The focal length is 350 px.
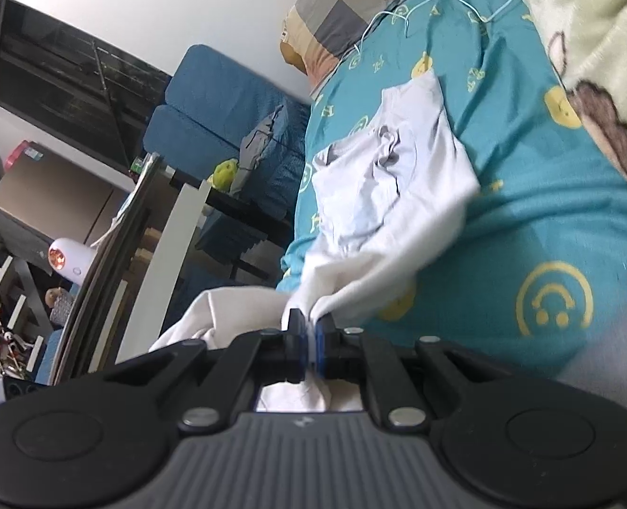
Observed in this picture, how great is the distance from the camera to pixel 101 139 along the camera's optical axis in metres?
1.919

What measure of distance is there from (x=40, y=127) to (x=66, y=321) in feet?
6.537

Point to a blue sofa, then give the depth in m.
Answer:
[214, 119], 1.592 m

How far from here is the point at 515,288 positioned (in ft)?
0.950

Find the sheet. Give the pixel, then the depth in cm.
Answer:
(536, 204), 29.2 cm

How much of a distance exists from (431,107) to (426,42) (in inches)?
10.14

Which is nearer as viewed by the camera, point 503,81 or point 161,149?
point 503,81

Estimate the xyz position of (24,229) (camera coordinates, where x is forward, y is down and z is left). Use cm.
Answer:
(162.2, -11.6, 177.2)

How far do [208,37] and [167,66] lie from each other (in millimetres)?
281

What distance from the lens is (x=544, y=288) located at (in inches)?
10.37

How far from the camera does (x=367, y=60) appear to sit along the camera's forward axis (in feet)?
2.818

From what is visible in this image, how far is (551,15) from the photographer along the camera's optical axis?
0.211 m

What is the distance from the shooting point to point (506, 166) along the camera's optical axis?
13.77 inches

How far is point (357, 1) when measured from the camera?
36.77 inches

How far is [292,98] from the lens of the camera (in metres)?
1.554

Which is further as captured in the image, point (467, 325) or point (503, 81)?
point (503, 81)

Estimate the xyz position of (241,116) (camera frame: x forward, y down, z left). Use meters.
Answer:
(1.587, -0.665, 0.346)

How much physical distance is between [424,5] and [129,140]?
1.894 metres

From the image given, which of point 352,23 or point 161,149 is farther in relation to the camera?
point 161,149
